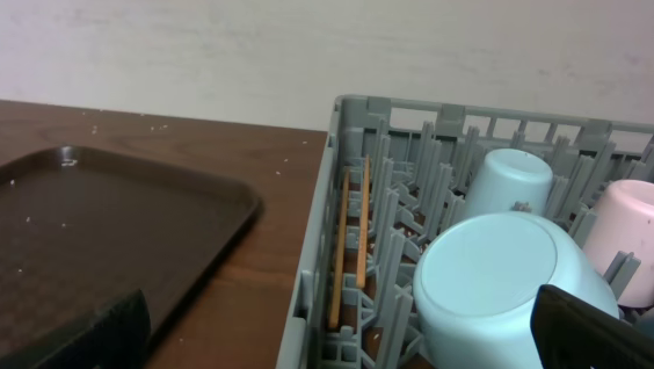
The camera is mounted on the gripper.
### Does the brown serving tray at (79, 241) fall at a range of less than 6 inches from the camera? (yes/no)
no

